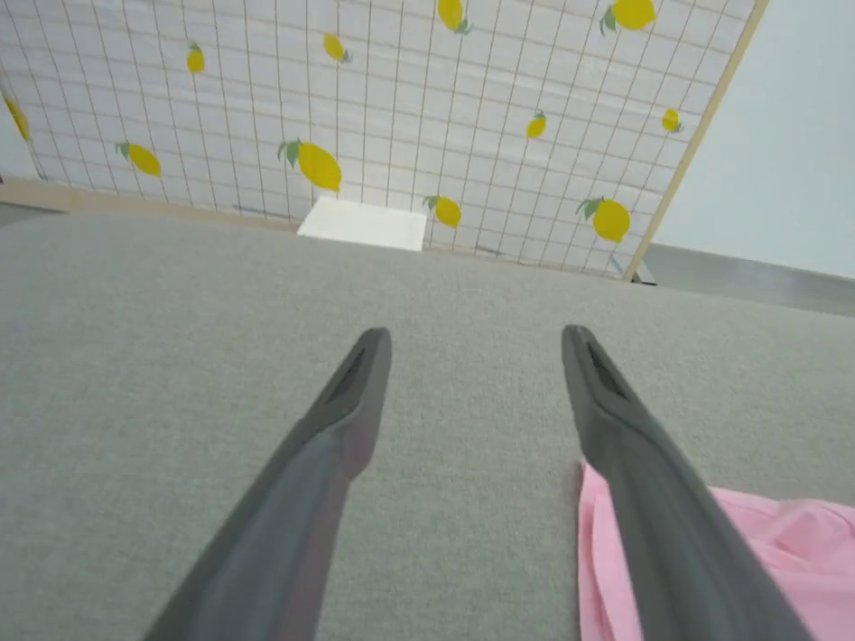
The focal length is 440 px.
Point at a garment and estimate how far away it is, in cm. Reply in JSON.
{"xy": [786, 560], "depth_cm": 21.1}
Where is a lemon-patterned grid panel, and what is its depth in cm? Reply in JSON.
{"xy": [335, 118], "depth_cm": 77.5}
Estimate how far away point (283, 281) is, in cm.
33.1
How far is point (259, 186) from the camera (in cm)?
85.9
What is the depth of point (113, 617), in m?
0.161
